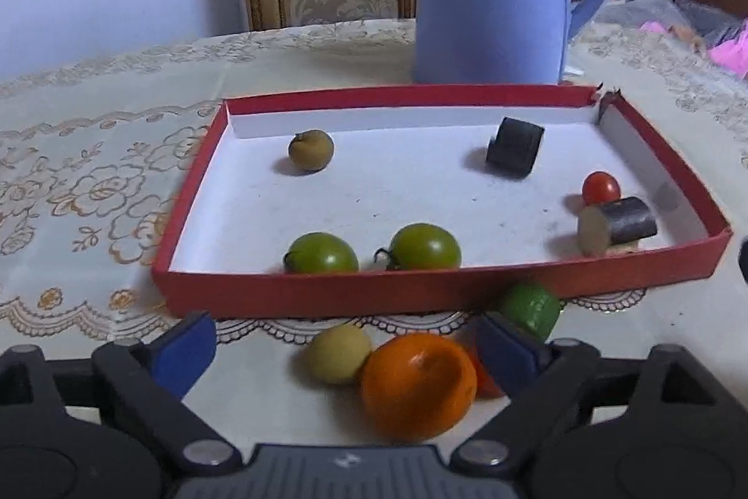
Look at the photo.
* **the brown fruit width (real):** 3.0 cm
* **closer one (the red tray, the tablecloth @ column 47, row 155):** The red tray
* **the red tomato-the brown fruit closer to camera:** The red tomato
